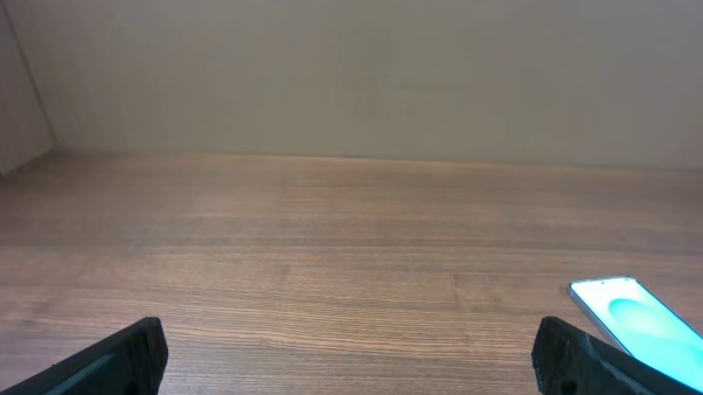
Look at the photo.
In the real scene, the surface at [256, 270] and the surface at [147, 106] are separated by 411 mm, point to point.
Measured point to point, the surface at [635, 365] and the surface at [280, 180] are 523 mm apart.
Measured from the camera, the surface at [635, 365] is 66 mm away.
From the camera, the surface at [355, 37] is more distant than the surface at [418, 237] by 118 mm.
